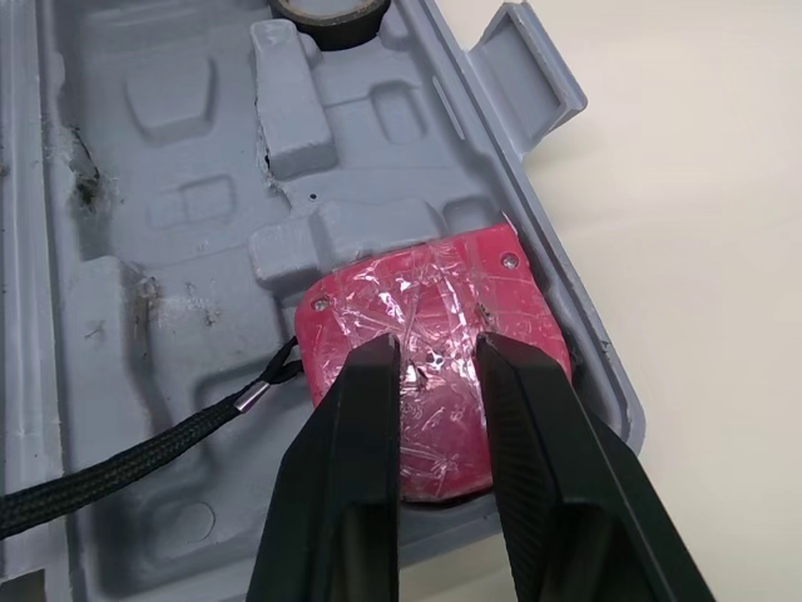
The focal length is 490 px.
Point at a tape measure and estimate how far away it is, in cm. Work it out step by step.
Position in the image: (426, 302)
Opposite edges: (404, 249), (473, 492)
Apparent size = sqrt((473 - 404)**2 + (492 - 249)**2) = 253 px
Real size ~ 5.5 cm
Distance = focal length * real size / apparent size = 490 * 5.5 / 253 = 10.7 cm
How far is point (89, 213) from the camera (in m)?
0.13
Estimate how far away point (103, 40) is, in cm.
15.9
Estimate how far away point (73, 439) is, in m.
0.10
